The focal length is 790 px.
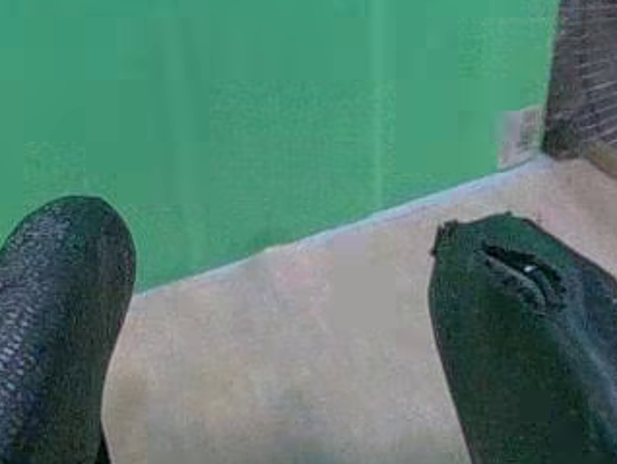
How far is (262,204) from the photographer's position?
33.0 centimetres

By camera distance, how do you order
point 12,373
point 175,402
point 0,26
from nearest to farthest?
point 12,373, point 0,26, point 175,402

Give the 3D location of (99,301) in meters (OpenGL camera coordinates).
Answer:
(-0.022, -0.008, -0.083)

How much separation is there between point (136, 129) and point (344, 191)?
101mm

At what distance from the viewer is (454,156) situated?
0.36 metres

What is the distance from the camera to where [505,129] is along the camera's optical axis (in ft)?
1.21

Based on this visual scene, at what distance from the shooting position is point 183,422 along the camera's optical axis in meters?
0.28

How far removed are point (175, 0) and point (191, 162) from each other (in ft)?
0.21

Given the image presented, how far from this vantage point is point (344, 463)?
265 mm

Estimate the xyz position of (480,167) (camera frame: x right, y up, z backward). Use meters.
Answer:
(0.079, 0.030, -0.375)

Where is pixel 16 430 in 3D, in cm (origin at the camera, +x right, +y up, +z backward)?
(-2.3, -1.5, -6.0)

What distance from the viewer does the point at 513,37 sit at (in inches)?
13.50

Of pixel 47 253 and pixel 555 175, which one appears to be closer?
pixel 47 253

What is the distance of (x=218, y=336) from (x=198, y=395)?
3.2 cm

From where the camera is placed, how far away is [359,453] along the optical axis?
26.7cm

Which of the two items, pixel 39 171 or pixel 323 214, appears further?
pixel 323 214

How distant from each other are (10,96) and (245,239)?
11.8 cm

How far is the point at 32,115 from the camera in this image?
0.27 m

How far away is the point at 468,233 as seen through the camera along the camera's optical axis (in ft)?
0.31

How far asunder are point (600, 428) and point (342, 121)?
0.27 metres

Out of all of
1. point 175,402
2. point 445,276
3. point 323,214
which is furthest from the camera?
point 323,214

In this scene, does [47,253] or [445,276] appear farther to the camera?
[445,276]

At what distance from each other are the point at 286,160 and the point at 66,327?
258 mm
